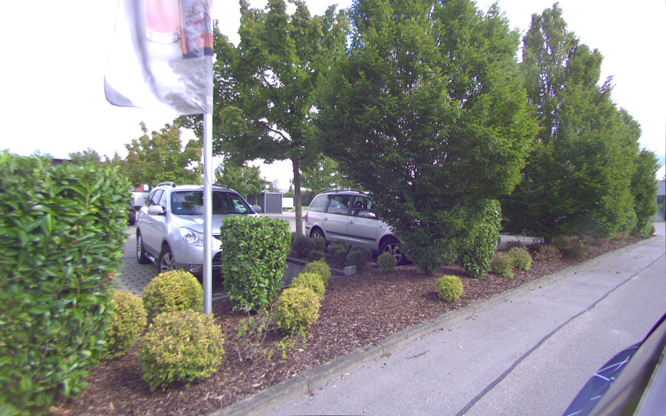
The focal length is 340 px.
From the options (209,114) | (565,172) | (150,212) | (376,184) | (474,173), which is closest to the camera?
(209,114)

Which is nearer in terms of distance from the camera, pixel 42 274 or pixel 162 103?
pixel 162 103

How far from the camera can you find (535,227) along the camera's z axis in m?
9.54

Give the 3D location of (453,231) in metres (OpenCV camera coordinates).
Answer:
(1.99, 0.41, 5.47)

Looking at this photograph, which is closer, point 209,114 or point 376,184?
point 209,114

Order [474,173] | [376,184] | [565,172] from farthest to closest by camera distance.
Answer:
[565,172] > [376,184] > [474,173]

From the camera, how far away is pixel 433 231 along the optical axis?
5.53m

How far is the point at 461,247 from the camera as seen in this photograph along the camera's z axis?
5.77m

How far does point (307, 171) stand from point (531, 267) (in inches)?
212

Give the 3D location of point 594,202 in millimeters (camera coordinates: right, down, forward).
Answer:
(6692, -31, 8670)

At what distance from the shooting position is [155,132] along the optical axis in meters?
18.5

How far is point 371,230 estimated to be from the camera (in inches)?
331

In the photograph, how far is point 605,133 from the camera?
26.8 feet

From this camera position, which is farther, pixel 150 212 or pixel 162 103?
pixel 150 212

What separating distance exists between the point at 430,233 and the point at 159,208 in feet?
15.4

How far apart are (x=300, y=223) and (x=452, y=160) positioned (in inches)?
175

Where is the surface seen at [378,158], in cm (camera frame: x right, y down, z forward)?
(73, -64, 503)

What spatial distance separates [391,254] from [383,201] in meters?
1.58

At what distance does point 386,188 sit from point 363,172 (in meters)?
0.64

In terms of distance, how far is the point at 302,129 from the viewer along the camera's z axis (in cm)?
882

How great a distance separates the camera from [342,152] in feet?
18.7

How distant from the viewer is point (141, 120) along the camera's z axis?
885 inches

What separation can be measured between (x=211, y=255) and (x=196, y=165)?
1424 centimetres
